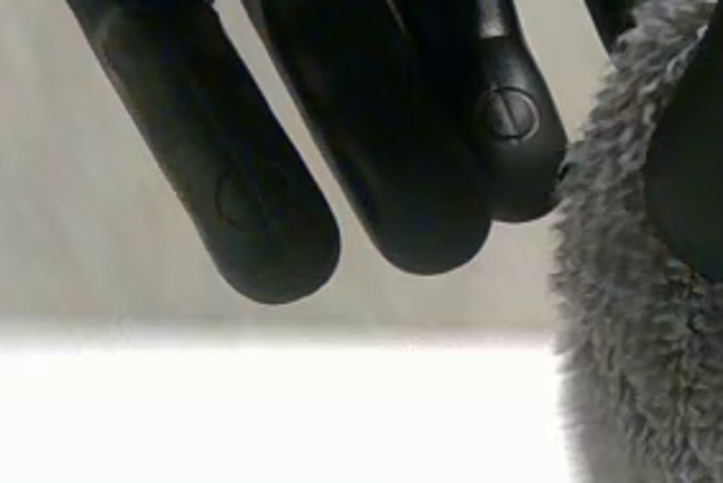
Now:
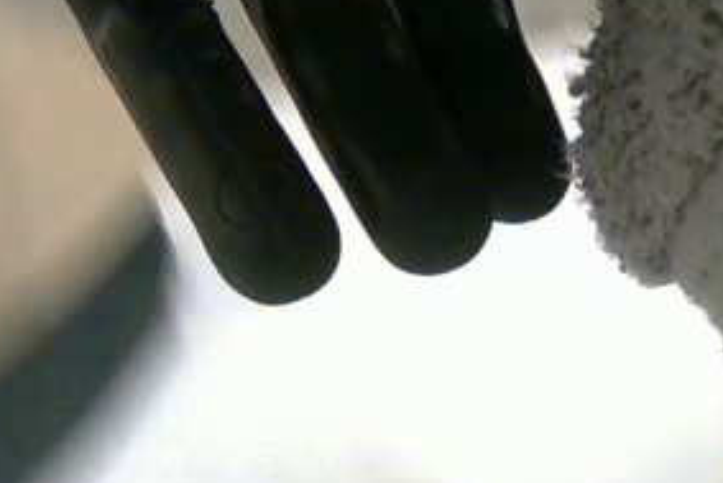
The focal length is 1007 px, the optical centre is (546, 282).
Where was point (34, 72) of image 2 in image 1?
out of view
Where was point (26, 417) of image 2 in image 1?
out of view
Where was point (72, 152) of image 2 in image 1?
out of view
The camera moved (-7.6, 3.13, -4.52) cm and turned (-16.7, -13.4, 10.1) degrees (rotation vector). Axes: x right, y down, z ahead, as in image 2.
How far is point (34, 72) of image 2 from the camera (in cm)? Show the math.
Same point in image 1: out of view, so can't triangulate
Depth ≈ 36.5 cm
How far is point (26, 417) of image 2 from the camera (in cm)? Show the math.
Same point in image 1: out of view, so can't triangulate
Depth ≈ 31.4 cm
